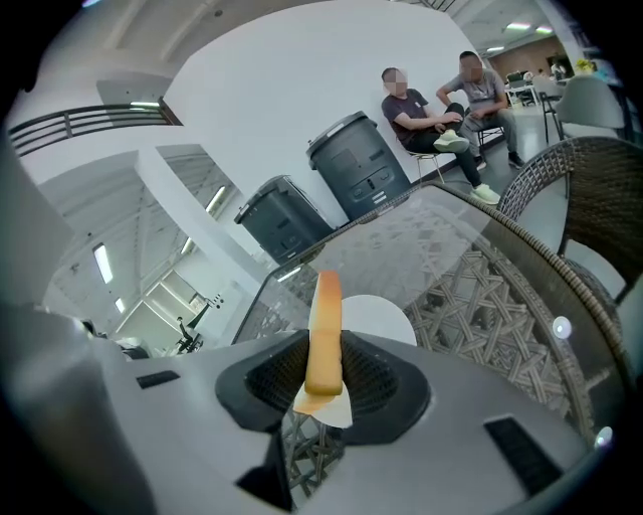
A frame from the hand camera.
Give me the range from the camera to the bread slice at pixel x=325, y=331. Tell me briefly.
The camera is separated from the bread slice at pixel x=325, y=331 by 0.102m.
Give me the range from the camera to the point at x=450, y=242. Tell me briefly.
The camera is separated from the point at x=450, y=242 by 0.187m.
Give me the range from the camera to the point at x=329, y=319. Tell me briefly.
The camera is separated from the point at x=329, y=319 by 0.108m.
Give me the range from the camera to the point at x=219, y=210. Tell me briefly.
The camera is separated from the point at x=219, y=210 by 4.125m.
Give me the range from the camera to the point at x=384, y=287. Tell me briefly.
The camera is separated from the point at x=384, y=287 by 0.222m.
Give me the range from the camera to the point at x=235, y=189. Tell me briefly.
The camera is separated from the point at x=235, y=189 by 3.911m.
